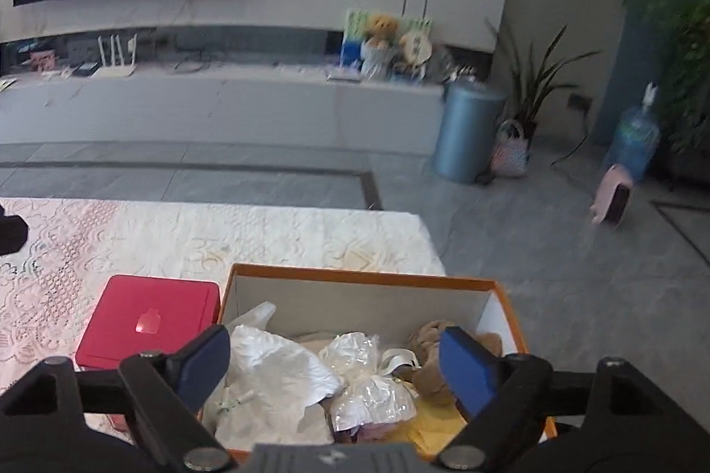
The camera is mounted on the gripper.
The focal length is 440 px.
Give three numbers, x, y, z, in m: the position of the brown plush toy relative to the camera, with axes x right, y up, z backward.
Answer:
(0.096, -0.111, -0.443)
